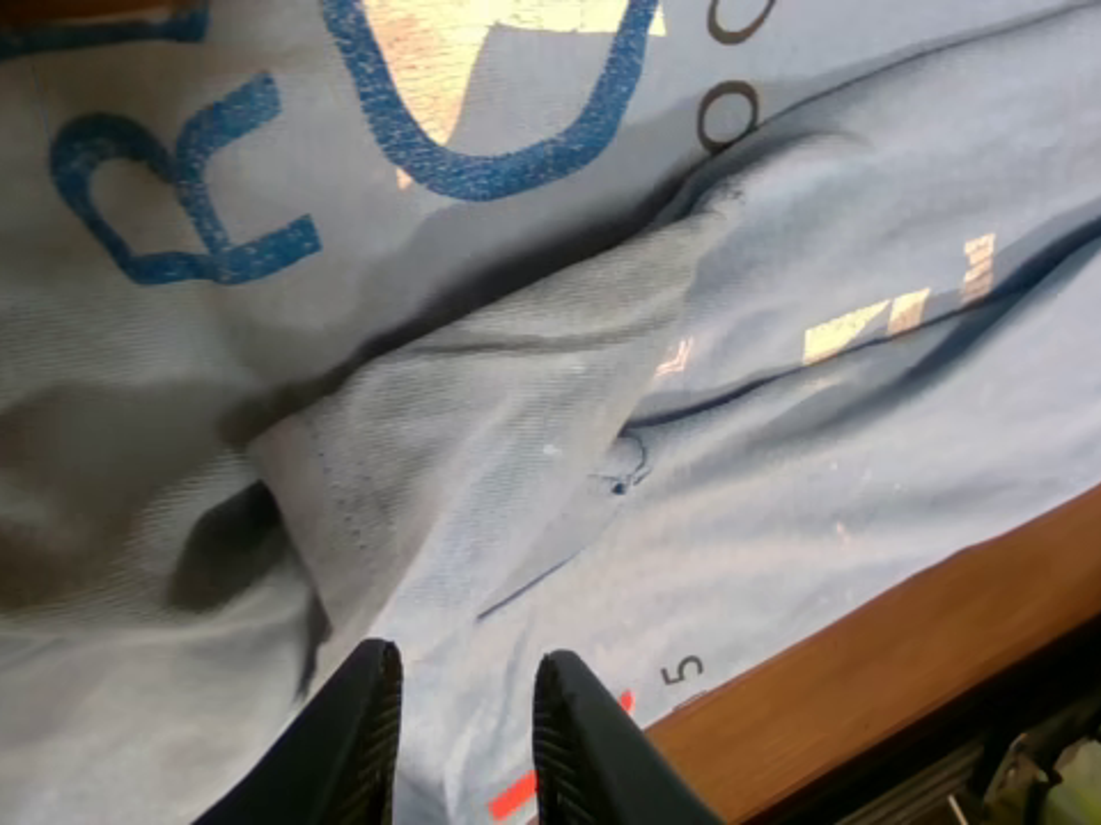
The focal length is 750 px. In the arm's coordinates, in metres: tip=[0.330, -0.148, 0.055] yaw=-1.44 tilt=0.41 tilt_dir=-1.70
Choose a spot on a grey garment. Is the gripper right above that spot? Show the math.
Grey garment: pixel (611, 491)
Going straight down, the gripper lands at: (366, 475)
Offset right in the image ≈ 0.061 m
Offset up in the image ≈ -0.028 m
Image right, in the arm's axes = (cos(yaw), sin(yaw)) = (cos(-1.44), sin(-1.44)) = (0.130, -0.991)
Image up, in the arm's axes = (-sin(yaw), cos(yaw)) = (0.991, 0.130)
Move = offset right × image right + offset up × image up = 0.061 × (0.130, -0.991) + (-0.028) × (0.991, 0.130) = (-0.020, -0.064) m
Goal = tip + move = (0.330, -0.148) + (-0.020, -0.064) = (0.310, -0.212) m
Distance to move = √((-0.020)² + (-0.064)²) = 0.067 m
Lined up (within 0.02 m)? 0.067 ≥ 0.02, so no
